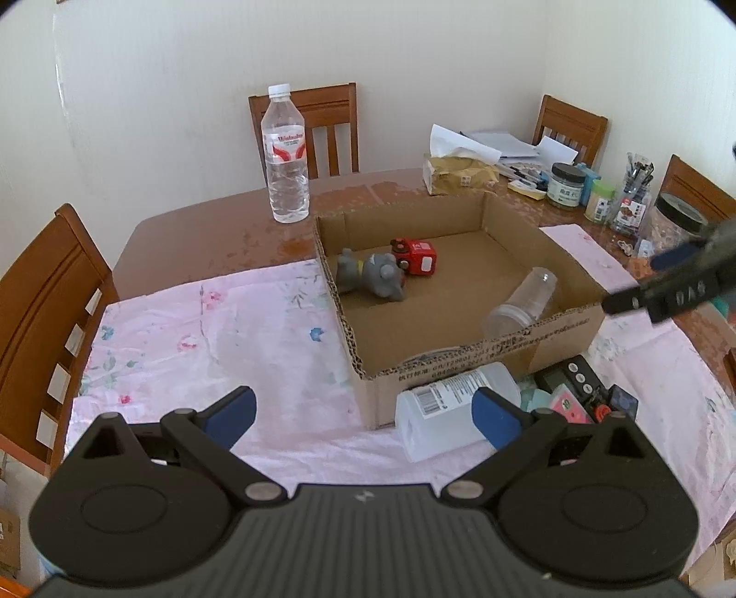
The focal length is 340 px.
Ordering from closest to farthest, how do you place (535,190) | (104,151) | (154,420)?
(154,420) → (535,190) → (104,151)

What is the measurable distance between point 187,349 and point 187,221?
1.112 ft

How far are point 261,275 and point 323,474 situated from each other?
26.6 cm

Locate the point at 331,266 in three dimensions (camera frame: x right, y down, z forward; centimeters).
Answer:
(-4.0, -5.2, 41.9)

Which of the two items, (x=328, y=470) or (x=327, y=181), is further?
(x=327, y=181)

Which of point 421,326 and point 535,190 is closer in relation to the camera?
point 421,326

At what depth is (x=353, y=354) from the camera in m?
0.234

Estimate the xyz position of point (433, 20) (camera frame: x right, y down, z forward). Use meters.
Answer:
(0.267, -1.114, 0.951)

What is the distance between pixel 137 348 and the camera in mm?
334

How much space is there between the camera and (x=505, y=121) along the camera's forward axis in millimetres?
1323

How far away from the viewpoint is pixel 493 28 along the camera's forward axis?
99.9 cm

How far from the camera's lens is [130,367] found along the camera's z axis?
0.314 m

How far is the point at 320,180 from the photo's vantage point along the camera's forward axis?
663mm

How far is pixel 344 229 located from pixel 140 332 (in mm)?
286

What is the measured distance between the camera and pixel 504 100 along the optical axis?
49.26 inches

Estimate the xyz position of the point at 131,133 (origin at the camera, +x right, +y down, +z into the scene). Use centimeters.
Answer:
(-85.5, -64.5, 91.7)

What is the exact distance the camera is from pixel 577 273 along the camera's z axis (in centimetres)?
30.7

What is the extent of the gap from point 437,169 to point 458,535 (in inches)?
23.71

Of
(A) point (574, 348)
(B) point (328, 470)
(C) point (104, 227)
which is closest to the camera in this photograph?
(B) point (328, 470)

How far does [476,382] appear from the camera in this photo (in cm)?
22.9

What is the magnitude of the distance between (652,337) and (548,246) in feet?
0.633

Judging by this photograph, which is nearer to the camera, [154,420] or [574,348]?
[154,420]

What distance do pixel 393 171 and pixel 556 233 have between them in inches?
14.19
